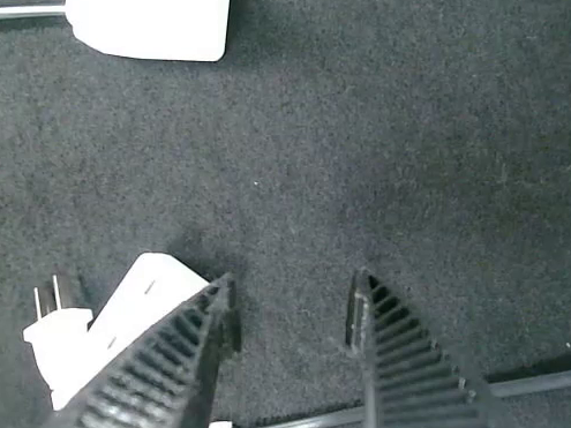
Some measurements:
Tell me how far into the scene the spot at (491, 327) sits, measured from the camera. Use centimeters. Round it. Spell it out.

Sixteen centimetres.

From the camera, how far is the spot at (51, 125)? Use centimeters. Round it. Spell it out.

Nineteen centimetres.

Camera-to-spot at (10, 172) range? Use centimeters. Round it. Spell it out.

Twenty centimetres.

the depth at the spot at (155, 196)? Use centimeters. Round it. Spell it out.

Eighteen centimetres.

